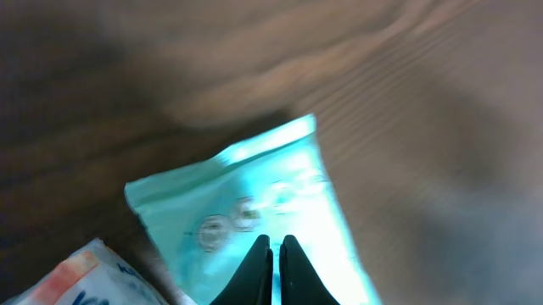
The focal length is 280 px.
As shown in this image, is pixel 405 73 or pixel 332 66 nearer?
pixel 332 66

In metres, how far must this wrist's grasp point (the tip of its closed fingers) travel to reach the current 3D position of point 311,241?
0.042

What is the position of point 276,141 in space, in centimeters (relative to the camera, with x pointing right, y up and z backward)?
(0.1, 0.5, -12.8)

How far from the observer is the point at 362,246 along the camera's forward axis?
0.516 ft

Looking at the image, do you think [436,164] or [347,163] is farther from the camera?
[436,164]

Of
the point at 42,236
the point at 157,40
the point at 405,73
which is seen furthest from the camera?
the point at 405,73

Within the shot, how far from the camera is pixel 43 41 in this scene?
0.103 meters

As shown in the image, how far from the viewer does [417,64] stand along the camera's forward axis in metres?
0.189

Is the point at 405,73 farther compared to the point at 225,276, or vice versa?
the point at 405,73

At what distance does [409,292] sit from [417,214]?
0.048 m

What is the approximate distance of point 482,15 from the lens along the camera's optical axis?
0.228 metres

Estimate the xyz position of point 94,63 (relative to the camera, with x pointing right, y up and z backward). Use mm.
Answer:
(-71, 36, -109)

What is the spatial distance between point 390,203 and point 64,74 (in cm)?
17.6

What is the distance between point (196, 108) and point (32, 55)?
6.1 cm

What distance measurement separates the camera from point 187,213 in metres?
0.111

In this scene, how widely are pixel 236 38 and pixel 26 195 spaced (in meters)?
0.107

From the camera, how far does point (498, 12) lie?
0.240 meters

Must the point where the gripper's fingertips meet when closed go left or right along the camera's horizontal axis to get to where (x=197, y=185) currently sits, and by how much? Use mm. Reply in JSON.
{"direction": "left", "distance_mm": 30}

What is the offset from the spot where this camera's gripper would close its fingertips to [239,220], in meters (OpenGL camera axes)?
(-0.014, 0.005, -0.023)

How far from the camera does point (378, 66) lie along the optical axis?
0.569 ft

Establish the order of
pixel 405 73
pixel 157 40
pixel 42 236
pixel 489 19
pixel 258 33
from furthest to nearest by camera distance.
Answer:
pixel 489 19 → pixel 405 73 → pixel 258 33 → pixel 157 40 → pixel 42 236

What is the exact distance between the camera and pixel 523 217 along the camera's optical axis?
23.1 centimetres

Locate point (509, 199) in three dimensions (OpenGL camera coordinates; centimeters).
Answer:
(19.4, -3.8, -22.4)

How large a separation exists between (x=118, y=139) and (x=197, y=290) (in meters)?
0.068

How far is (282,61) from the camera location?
14.5 centimetres

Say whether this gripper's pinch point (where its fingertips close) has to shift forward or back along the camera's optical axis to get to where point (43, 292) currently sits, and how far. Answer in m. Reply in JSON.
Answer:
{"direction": "back", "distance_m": 0.017}

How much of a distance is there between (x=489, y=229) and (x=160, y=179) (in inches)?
9.37
